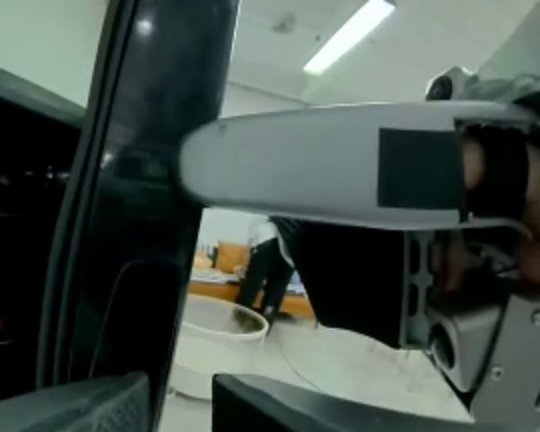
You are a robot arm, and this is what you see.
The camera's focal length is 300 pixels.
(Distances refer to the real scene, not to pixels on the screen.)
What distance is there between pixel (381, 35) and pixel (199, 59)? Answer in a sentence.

The segment joining pixel (381, 35) and pixel (199, 59) has a length of 10.6 ft.

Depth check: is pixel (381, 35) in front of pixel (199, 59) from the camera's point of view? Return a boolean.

False

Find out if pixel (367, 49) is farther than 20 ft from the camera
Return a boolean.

False

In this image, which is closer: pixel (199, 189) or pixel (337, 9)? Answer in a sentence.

Comparing pixel (199, 189) and pixel (337, 9), the smaller distance from the camera belongs to pixel (199, 189).

